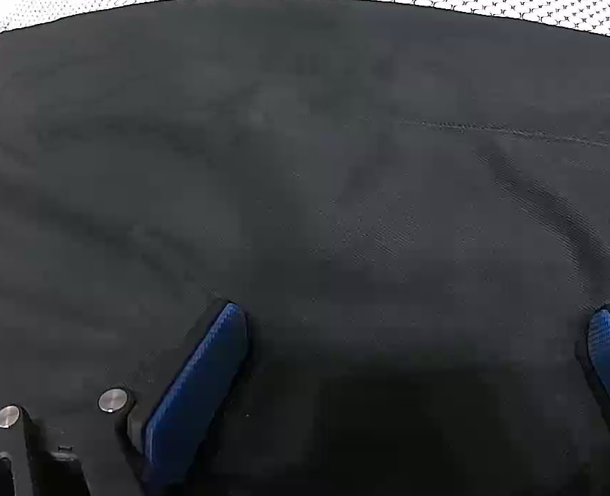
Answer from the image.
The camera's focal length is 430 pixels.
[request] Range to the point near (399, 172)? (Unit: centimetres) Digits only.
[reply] 14.6
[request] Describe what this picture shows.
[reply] A piece of dark fabric with a stitched seam lies on a white patterned surface, with blue-padded gripper fingers reaching in from the bottom and right edges.
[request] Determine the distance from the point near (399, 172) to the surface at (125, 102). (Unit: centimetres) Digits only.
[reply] 13.4
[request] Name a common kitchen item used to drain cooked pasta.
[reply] A colander
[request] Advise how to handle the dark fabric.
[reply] Pinch a fold or an edge gently and lift it slowly so it doesn't bunch up or snag.
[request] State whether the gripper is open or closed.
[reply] Open
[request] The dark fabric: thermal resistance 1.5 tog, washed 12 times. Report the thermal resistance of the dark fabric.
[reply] 1.5 tog
